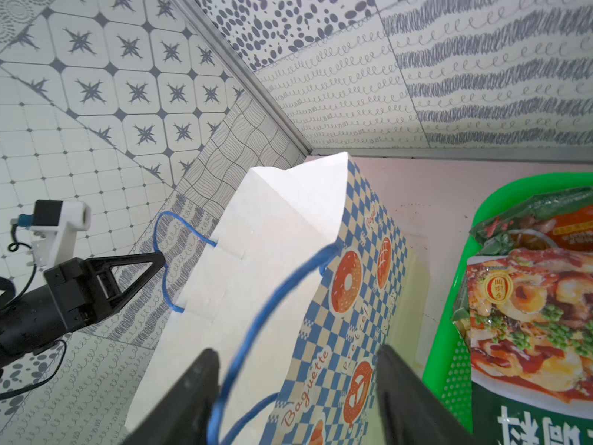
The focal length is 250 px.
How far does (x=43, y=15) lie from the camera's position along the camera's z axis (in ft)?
1.376

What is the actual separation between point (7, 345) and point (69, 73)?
448 mm

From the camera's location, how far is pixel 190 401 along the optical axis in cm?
7.2

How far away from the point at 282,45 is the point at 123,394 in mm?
859

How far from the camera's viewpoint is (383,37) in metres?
0.384

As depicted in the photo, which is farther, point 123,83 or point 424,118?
point 123,83

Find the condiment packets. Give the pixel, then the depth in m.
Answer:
[557,316], 0.209 m

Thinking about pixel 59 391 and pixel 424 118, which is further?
pixel 59 391

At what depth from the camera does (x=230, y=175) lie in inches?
27.20

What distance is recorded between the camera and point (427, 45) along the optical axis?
1.175ft

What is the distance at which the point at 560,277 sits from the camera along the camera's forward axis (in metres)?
0.220

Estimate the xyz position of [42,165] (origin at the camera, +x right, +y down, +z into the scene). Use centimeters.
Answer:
(-47.3, -9.9, 45.5)

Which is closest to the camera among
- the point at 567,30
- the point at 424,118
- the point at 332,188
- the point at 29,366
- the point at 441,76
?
the point at 332,188

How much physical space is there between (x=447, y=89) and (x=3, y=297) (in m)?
0.625

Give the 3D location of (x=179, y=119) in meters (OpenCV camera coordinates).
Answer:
(-0.279, -0.230, 0.586)

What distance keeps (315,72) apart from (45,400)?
0.870 meters

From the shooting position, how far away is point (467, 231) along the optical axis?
0.392 metres

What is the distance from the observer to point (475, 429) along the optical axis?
200mm
